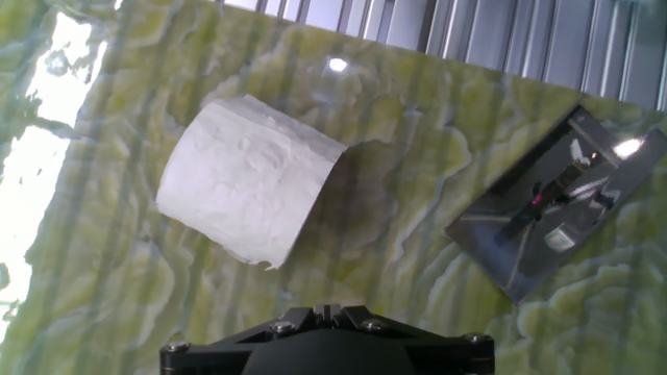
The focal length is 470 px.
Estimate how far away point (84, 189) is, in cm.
43.1
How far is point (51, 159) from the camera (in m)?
0.432
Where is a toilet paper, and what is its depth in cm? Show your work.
Position in the image: (251, 163)
Opposite edges: (179, 141), (308, 211)
Apparent size = √((308 - 179)² + (211 - 141)²) = 147 px
Actual size ≈ 10.6 cm
Distance from the camera = focal length · actual size / apparent size = 470 · 10.6 / 147 = 33.9 cm
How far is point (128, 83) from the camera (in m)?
0.441
